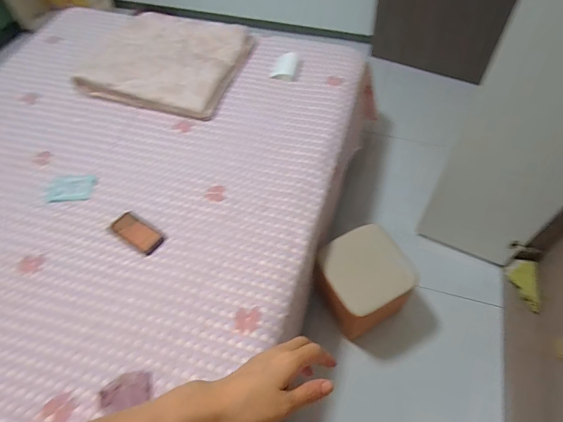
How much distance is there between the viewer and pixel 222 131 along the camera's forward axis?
1296mm

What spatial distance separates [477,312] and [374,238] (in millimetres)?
560

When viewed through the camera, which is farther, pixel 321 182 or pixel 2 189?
pixel 2 189

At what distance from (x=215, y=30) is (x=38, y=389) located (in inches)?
51.46

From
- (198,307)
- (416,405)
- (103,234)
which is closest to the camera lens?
(198,307)

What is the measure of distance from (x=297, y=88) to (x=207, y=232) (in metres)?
0.678

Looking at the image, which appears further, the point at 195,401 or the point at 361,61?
the point at 361,61

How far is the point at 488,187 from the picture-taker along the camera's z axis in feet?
4.236

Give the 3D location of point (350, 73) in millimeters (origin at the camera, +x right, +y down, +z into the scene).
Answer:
(279, -548, 1386)

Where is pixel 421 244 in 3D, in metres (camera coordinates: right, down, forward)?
(0.627, 0.151, 1.518)

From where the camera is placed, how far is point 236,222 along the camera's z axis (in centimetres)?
109.5

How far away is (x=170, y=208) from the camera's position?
113.8cm

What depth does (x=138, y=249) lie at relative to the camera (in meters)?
1.068

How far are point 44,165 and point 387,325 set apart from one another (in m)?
1.331

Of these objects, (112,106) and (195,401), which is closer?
(195,401)

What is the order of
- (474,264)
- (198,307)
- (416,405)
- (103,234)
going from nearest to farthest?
(198,307) < (103,234) < (416,405) < (474,264)

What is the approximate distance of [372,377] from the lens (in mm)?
1309

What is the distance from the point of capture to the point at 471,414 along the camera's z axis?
3.880ft

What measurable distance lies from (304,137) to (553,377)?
1.104 meters

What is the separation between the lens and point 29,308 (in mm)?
1003

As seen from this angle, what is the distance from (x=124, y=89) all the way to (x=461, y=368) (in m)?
1.607

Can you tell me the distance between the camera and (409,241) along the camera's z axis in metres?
1.540

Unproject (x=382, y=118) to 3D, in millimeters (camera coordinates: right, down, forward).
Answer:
(517, -475, 1760)
